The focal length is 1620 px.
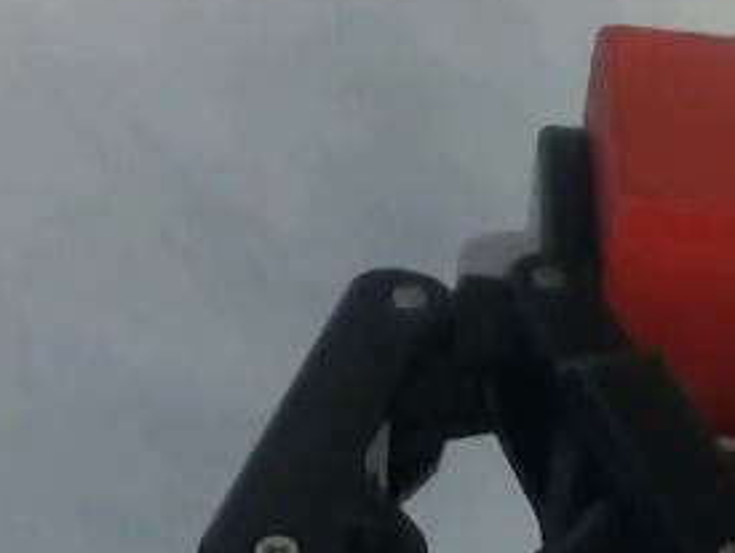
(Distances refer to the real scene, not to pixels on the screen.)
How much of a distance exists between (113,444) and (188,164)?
113 millimetres

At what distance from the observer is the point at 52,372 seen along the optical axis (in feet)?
1.713

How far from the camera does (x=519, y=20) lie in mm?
434

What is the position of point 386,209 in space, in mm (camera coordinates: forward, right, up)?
(473, 5, 19)

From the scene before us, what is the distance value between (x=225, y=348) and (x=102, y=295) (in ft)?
0.129

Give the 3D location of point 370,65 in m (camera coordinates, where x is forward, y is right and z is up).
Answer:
(0.447, 0.001, 0.056)

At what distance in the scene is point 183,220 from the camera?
48.3 centimetres

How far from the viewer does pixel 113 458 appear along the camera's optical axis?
0.541m

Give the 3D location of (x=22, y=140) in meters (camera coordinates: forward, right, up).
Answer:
(0.474, -0.095, 0.037)

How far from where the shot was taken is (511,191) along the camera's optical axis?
464 millimetres

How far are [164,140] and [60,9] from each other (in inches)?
1.73

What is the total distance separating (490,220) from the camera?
18.54 inches

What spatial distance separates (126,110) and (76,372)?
0.320 ft

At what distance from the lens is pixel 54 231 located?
0.491 meters

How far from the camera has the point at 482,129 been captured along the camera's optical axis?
1.489 feet

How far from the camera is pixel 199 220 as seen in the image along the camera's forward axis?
482 mm
